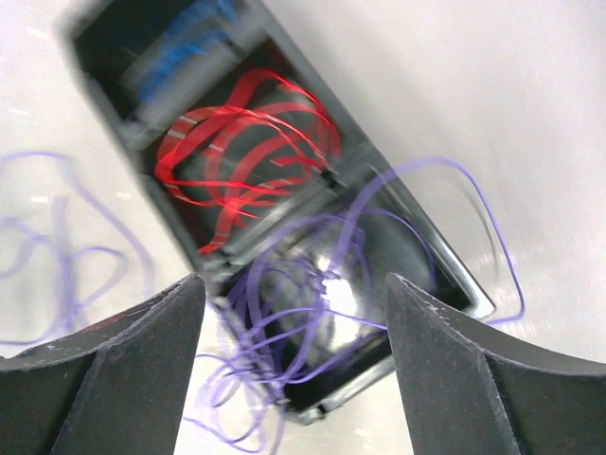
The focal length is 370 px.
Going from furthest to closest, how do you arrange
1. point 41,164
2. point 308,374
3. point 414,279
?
1. point 41,164
2. point 414,279
3. point 308,374

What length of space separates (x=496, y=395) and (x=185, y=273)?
32.8cm

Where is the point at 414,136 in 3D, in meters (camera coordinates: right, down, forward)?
(0.091, -0.077, 0.304)

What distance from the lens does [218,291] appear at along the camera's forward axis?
27.9 cm

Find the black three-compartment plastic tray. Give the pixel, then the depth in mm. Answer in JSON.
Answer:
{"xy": [454, 279], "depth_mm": 218}

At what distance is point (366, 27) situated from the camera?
31.8cm

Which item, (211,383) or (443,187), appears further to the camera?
(211,383)

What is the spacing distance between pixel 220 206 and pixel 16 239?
26.3 centimetres

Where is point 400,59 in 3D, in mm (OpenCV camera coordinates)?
(81, -143, 309)

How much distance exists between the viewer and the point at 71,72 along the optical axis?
15.97 inches

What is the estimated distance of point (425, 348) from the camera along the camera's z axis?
10.1cm

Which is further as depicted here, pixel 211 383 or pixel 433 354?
pixel 211 383

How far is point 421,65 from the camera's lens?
0.304 m

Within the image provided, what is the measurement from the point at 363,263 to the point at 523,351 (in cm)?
23.3

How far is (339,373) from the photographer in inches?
9.96

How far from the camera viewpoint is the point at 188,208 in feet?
1.098

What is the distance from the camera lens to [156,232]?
1.207ft

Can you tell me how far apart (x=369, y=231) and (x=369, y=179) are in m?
0.083
